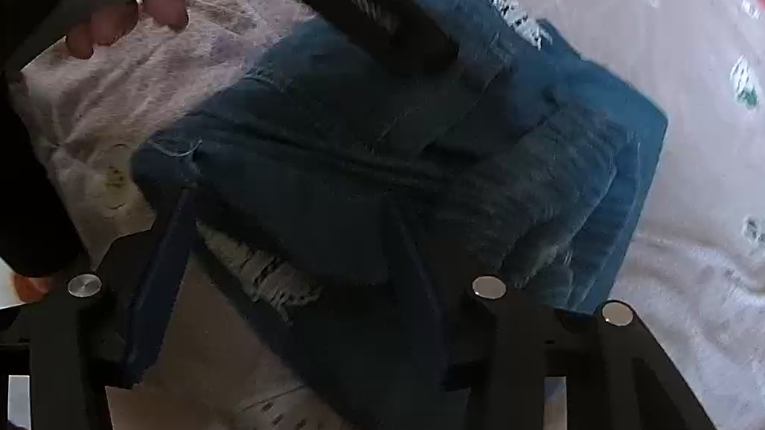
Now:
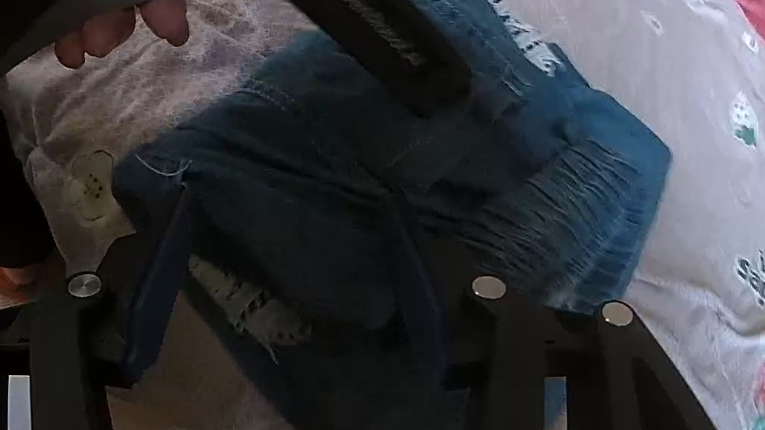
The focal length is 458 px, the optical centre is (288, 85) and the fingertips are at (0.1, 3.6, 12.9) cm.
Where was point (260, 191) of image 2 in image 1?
[265, 166]
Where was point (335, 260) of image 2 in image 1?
[335, 223]
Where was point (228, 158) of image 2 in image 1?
[235, 137]
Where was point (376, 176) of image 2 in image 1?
[370, 146]
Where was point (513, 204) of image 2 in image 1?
[503, 165]
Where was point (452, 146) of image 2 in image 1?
[442, 114]
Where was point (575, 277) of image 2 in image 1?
[567, 233]
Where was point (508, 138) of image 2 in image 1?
[494, 107]
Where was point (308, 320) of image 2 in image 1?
[317, 281]
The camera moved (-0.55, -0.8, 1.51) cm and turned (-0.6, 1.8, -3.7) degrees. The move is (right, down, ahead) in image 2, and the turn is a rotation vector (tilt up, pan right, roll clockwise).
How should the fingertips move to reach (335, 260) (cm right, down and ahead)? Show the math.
Same point in image 1: (335, 223)
Lens distortion: too large to triangulate
Depth by eye ≈ 12.7 cm
Right of the camera ≈ 1.4 cm
Down from the camera ≈ 5.1 cm
From the fingertips = (right, down, depth) − fingertips = (1.4, 5.1, 12.7) − (0.1, 3.6, 12.9) = (1.3, 1.5, -0.2) cm
Would closing now pinch that exact spot? maybe
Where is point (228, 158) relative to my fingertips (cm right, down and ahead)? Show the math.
Same point in image 1: (235, 137)
Lens distortion: small
Corrected for the turn = (235, 137) rotated by (0.6, -1.8, 3.7) degrees = (217, 128)
Disparity in y = 128 − 158 = -30 px
Pixels from centre = 128 − 85 = 43 px
Depth = (focal length × move down − pixels from centre × move ahead) ÷ disparity = (458 × (-0.8) − 43 × 1.51) ÷ (-30) = (-366.4 − 64.93) ÷ (-30) = -431.33 ÷ (-30) = 14.4 cm
Right of the camera = (x − centre x) × depth ÷ focal length = (228 − 288) × 14.4 ÷ 458 = -1.9 cm
Down from the camera = (y − centre y) × depth ÷ focal length = (158 − 85) × 14.4 ÷ 458 = 2.3 cm
From the fingertips = (right, down, depth) − fingertips = (-1.9, 2.3, 14.4) − (0.1, 3.6, 12.9) = (-2.0, -1.3, 1.5) cm
Would closing now pinch that exact spot? no
